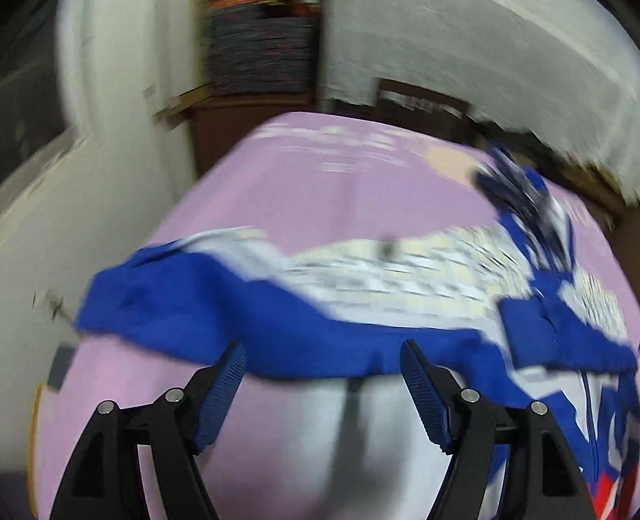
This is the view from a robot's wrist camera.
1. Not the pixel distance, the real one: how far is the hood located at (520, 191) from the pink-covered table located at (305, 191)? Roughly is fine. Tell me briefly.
About 315 mm, straight-line.
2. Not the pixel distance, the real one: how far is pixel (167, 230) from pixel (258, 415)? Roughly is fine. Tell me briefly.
About 212 mm, straight-line.
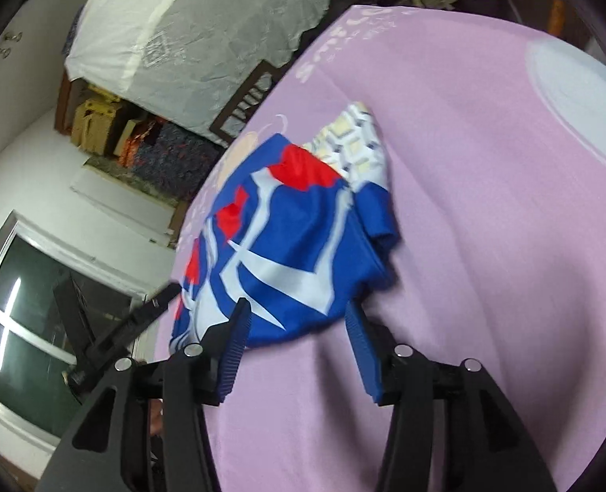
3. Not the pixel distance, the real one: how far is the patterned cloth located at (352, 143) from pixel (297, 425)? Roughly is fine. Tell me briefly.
About 203 mm, straight-line.
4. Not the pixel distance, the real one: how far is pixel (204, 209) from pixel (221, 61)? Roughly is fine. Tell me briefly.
About 732 mm, straight-line.
